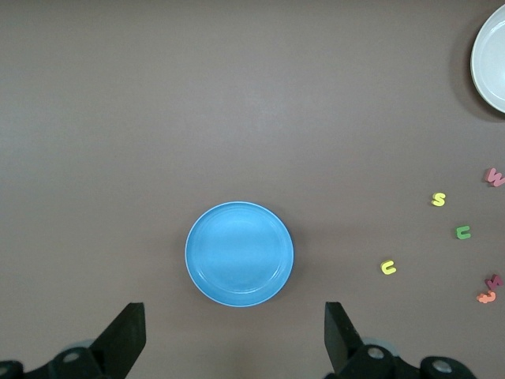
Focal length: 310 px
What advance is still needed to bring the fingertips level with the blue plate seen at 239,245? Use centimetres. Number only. 40.4
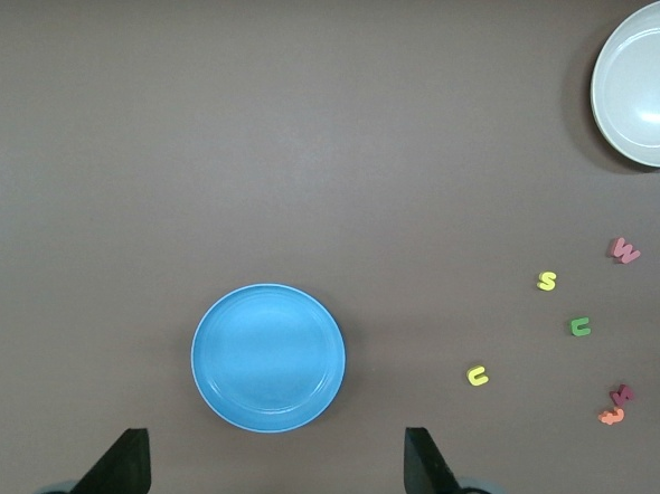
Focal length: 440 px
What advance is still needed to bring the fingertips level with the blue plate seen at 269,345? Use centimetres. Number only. 40.5
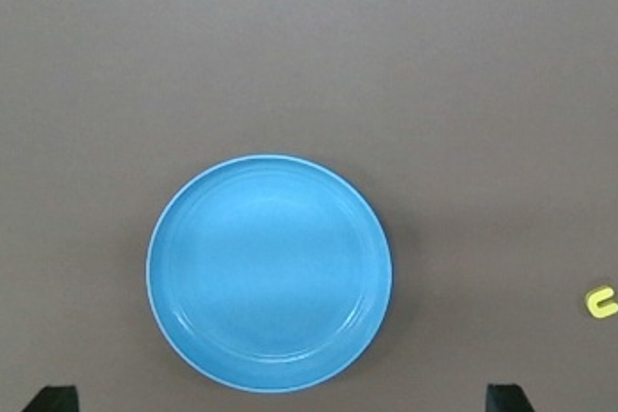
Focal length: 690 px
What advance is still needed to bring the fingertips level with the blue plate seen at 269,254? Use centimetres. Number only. 40.5
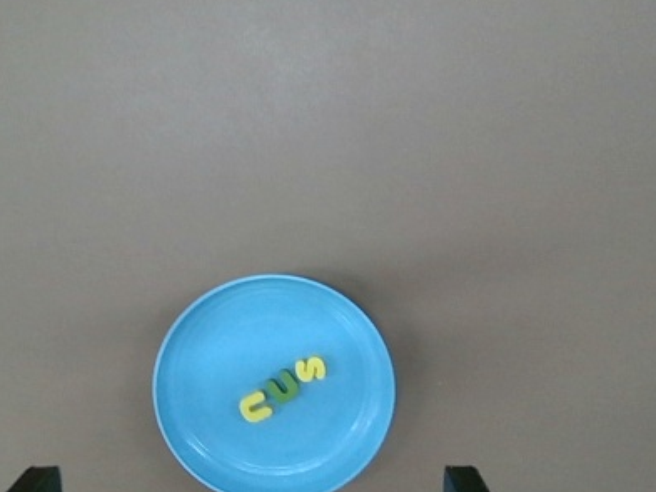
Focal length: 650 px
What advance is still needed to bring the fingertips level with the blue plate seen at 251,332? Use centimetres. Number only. 37.5
